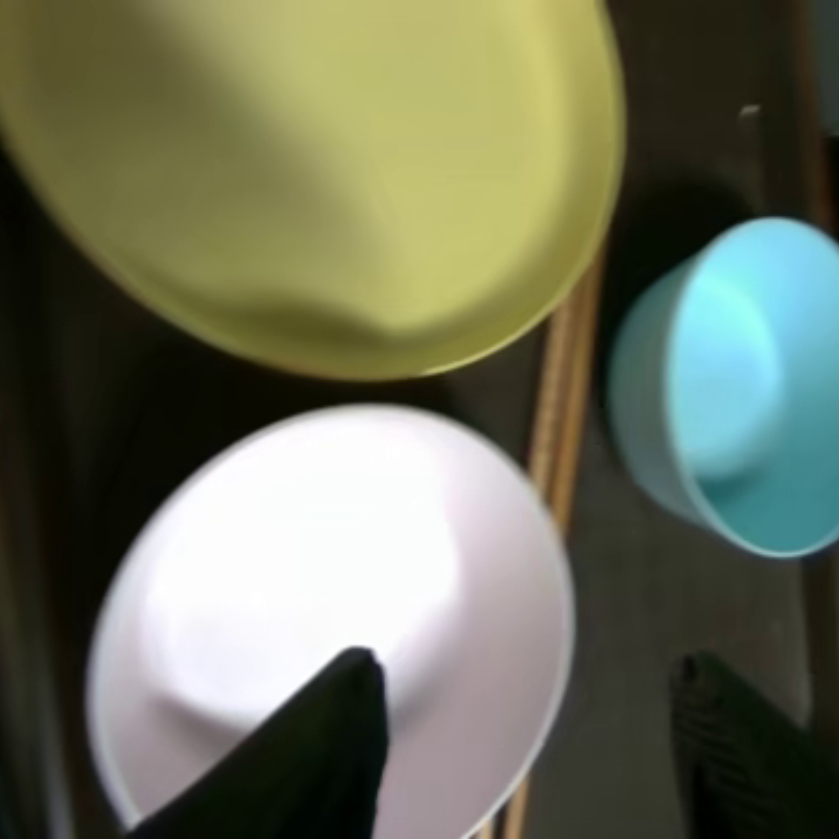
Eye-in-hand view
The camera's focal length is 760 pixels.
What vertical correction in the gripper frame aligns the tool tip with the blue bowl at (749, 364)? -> down: 47 mm
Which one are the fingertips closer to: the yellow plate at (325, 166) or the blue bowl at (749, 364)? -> the yellow plate
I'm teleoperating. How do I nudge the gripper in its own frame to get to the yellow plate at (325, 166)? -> left: 60 mm, up: 41 mm and forward: 169 mm
